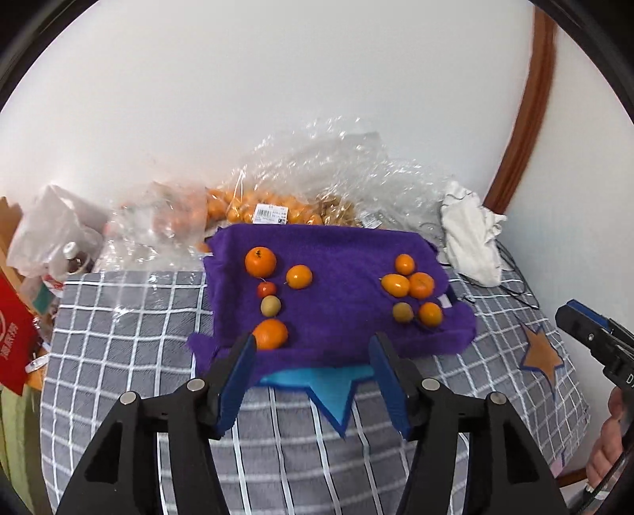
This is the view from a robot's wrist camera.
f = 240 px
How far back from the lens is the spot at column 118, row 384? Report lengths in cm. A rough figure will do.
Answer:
The spot at column 118, row 384 appears at a camera distance of 19 centimetres.
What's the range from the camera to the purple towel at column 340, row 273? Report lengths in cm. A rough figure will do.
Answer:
The estimated depth of the purple towel at column 340, row 273 from the camera is 36 centimetres.
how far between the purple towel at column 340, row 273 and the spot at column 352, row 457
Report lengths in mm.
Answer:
The spot at column 352, row 457 lies at a distance from the purple towel at column 340, row 273 of about 248 millimetres.
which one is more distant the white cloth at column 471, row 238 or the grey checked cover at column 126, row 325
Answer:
Ranking the white cloth at column 471, row 238 and the grey checked cover at column 126, row 325 by depth, the farther comes out as the white cloth.
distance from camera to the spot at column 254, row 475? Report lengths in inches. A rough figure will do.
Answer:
Looking through the camera, the spot at column 254, row 475 is about 6 inches away.
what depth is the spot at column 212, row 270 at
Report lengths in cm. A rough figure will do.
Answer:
The z-distance from the camera to the spot at column 212, row 270 is 29 centimetres.
